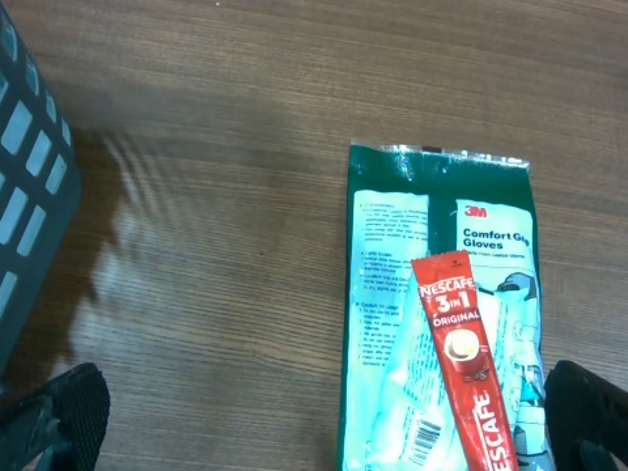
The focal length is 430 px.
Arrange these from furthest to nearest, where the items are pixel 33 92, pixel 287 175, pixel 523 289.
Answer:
pixel 287 175
pixel 523 289
pixel 33 92

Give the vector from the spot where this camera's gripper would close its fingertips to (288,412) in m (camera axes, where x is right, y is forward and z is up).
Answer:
(-0.018, 0.159, -0.072)

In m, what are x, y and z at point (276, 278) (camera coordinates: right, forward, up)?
(-0.024, 0.281, -0.028)

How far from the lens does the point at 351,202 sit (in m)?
0.295

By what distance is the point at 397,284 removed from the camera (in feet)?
0.879

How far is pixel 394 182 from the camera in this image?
30.1cm

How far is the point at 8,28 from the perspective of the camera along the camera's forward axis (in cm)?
18.4

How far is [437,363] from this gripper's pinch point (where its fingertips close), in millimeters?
151

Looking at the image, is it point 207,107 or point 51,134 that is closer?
point 51,134

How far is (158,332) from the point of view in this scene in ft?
0.867

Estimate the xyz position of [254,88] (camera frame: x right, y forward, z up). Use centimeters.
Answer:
(-4.6, 32.9, 11.3)

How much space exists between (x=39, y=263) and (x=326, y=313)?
173 mm

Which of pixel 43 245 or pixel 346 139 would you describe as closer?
pixel 43 245

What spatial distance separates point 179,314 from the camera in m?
0.269

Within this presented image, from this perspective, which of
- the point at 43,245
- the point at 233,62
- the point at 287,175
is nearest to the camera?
the point at 43,245

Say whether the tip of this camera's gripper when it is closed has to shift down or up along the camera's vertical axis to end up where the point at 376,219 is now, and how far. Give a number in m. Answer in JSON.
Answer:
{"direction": "up", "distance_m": 0.045}

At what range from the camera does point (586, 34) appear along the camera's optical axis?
0.376 meters

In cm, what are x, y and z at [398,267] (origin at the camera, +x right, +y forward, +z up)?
(5.4, 27.2, -2.1)

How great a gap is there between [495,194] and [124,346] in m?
0.268

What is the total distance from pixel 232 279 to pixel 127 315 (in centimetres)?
6.7

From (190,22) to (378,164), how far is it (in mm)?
193

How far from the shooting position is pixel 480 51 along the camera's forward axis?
1.178 feet

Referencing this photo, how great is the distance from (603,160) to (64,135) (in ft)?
1.262

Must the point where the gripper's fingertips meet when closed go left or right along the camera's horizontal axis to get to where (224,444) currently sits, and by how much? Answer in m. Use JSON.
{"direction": "left", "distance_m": 0.054}

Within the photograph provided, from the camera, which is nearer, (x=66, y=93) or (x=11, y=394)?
(x=11, y=394)

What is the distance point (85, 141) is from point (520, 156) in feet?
1.062

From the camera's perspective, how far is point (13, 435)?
71mm
